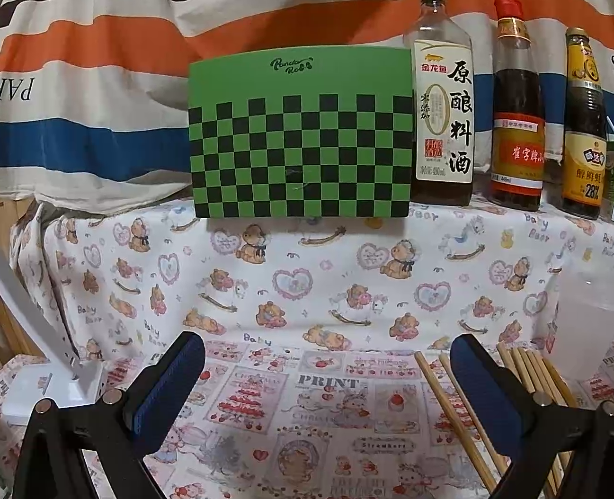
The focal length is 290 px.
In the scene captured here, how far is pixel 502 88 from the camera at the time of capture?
0.220 meters

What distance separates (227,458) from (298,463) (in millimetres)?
51

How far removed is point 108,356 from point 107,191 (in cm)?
22.8

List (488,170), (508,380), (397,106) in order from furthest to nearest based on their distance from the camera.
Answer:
(488,170), (397,106), (508,380)

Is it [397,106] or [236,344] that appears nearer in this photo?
[397,106]

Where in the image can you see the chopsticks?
(486,438)

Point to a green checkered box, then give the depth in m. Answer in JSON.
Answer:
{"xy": [301, 133], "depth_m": 0.199}

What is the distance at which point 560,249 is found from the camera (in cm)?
22.0

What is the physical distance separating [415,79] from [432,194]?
0.112 meters

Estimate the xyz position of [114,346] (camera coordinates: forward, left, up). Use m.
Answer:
(0.333, 0.277, -0.136)

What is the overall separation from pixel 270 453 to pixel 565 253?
33.9cm

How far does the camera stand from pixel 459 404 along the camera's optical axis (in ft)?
0.640

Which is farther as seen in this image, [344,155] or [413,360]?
[413,360]

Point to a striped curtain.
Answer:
(137, 29)

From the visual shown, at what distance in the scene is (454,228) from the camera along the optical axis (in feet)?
0.760

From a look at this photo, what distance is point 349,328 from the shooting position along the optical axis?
0.908 feet

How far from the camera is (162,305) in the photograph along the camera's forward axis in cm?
28.6

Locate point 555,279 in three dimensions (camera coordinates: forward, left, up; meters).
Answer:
(0.231, -0.271, -0.033)

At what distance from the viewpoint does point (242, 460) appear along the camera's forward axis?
0.525ft

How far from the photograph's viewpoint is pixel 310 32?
265 millimetres

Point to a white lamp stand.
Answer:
(10, 294)
